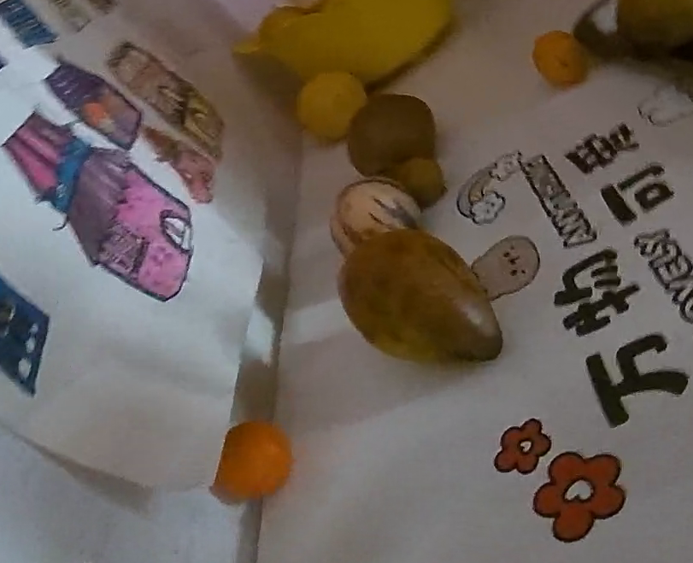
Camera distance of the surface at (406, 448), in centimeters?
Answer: Maybe 24.6 cm.
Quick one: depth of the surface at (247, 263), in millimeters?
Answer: Somewhere near 357 mm.
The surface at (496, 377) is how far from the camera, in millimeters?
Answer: It's about 244 mm away.
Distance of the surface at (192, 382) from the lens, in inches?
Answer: About 10.4 in from the camera.
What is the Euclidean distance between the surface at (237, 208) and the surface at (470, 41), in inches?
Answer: Around 10.8 in.
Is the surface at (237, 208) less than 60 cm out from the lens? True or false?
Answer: true
